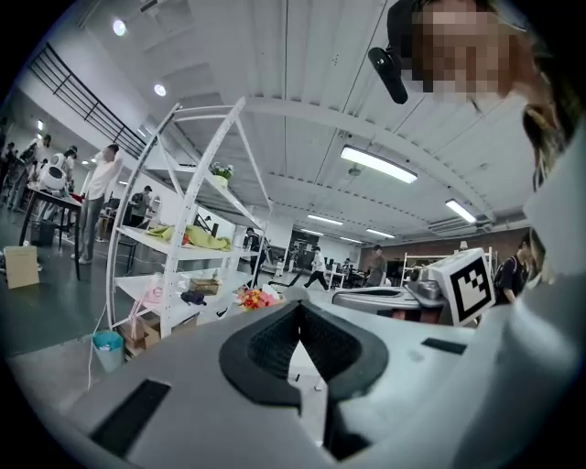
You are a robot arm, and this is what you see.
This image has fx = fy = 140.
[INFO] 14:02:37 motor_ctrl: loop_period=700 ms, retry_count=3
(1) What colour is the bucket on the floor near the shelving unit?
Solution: Light blue.
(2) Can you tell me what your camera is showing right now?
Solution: It shows a wide fisheye view of a large indoor workspace with a white shelving unit, a grey surface with a black-rimmed opening up close, and several people in the background.
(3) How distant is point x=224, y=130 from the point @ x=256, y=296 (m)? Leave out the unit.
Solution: 0.86
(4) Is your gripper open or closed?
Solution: I can't tell for sure.
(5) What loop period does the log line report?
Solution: The log line reports a loop period of 700 ms.
